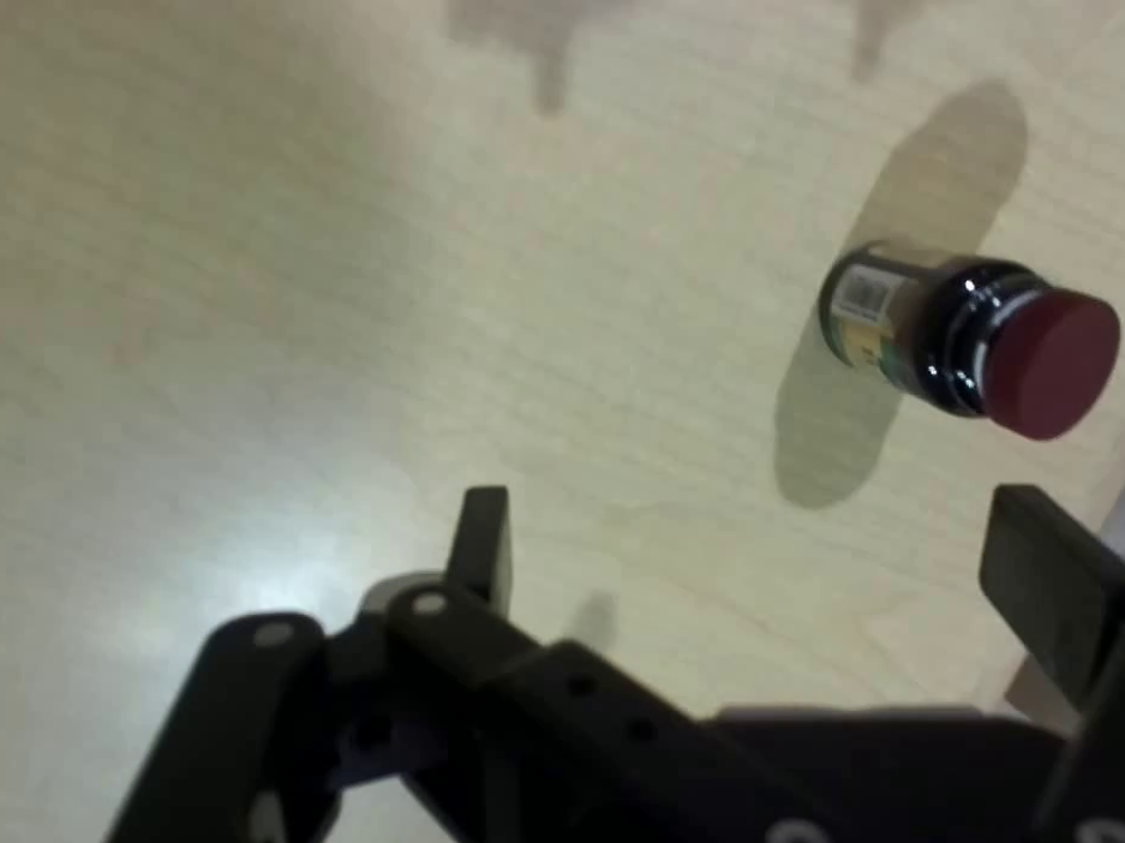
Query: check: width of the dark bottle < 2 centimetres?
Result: no
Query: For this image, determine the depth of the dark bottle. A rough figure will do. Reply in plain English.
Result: It's 24 centimetres away.
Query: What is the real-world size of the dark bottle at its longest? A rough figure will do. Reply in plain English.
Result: It measures roughly 10 centimetres.
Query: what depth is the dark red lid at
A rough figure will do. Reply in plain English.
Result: Its depth is about 23 centimetres.
